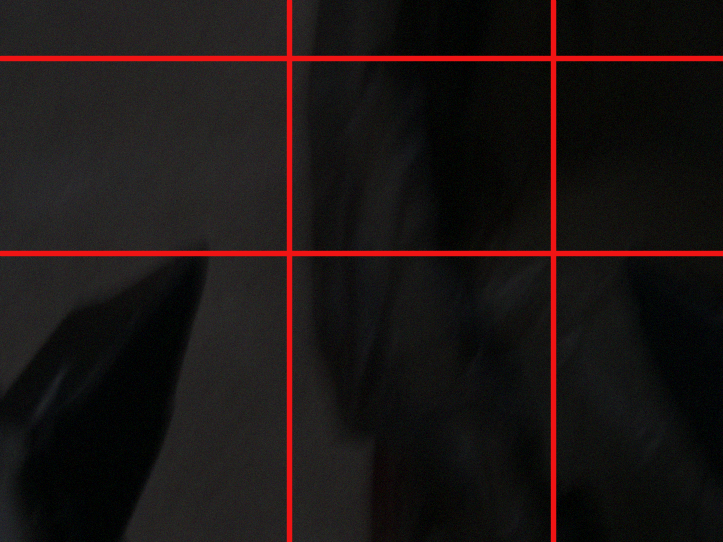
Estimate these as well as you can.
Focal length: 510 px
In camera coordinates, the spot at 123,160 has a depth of 402 millimeters.
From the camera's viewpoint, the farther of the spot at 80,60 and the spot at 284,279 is the spot at 80,60.
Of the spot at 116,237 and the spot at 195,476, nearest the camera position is the spot at 195,476.
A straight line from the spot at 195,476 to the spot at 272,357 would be 72 millimeters long.
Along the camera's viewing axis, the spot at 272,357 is 338 millimeters out.
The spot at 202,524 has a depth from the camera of 301 millimeters.
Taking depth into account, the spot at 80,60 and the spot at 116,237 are 149 millimeters apart.
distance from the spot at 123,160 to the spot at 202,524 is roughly 227 millimeters
